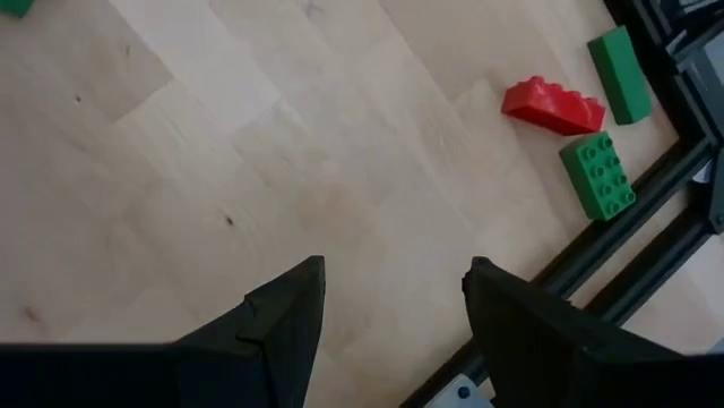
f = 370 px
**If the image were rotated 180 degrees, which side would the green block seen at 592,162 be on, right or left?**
left

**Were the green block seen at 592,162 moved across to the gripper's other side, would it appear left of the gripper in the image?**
yes

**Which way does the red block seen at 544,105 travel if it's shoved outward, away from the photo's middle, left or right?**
right

